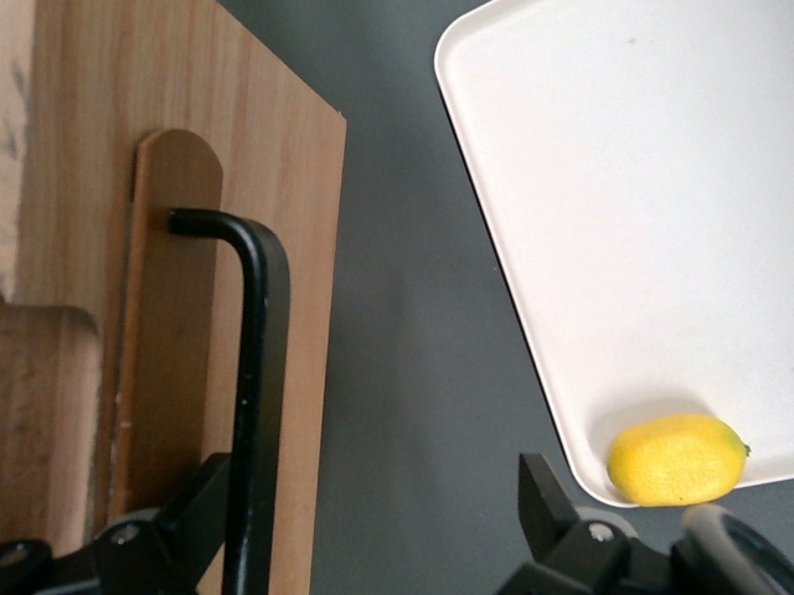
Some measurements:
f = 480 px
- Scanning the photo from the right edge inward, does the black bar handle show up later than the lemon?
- Yes
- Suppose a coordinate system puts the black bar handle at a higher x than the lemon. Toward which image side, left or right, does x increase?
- Left
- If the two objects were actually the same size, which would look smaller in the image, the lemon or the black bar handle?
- The lemon
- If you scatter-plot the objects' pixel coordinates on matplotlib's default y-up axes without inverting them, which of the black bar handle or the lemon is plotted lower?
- The black bar handle
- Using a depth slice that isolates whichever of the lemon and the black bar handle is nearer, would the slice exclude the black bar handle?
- No
